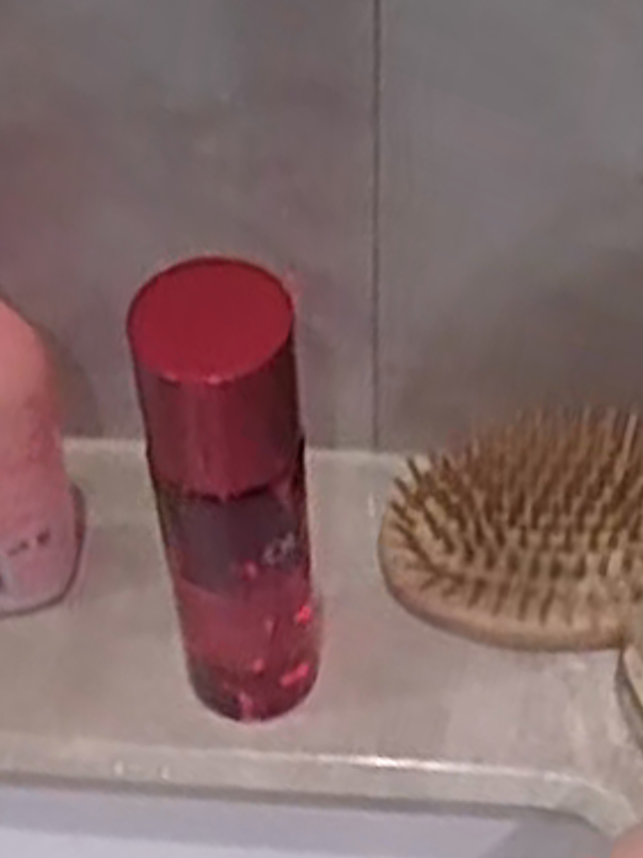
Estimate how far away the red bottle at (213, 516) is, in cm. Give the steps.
Opposite edges: (204, 257), (242, 721)
Real size ≈ 14.3 cm
Size in the image = sqrt((242 - 204)^2 + (721 - 257)^2) = 466 px
Focal length ≈ 1660 px
Distance from the camera = focal length * real size / size in the image = 1660 * 14.3 / 466 = 50.9 cm
